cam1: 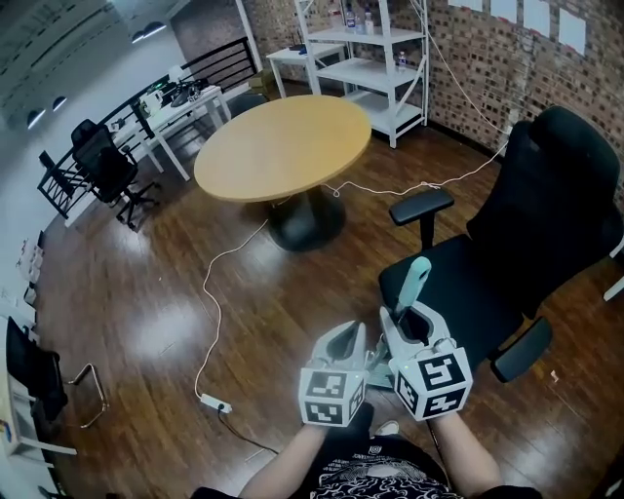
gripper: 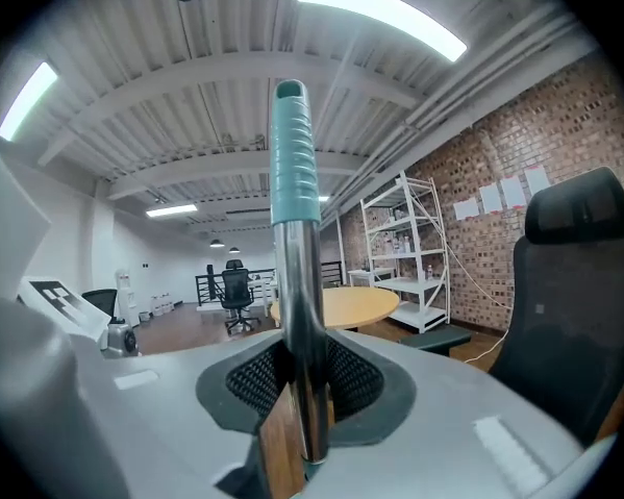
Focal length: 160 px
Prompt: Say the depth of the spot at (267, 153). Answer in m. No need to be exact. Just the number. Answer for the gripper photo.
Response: 2.4

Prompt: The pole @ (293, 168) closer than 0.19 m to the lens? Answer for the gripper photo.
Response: Yes

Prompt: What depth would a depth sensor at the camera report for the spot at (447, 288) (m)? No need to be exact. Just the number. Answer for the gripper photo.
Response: 1.7

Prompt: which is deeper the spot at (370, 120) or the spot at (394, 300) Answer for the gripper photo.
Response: spot at (370, 120)

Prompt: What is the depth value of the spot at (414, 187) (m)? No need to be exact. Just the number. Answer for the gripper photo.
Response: 1.9

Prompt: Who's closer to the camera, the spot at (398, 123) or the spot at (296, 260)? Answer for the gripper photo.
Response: spot at (296, 260)

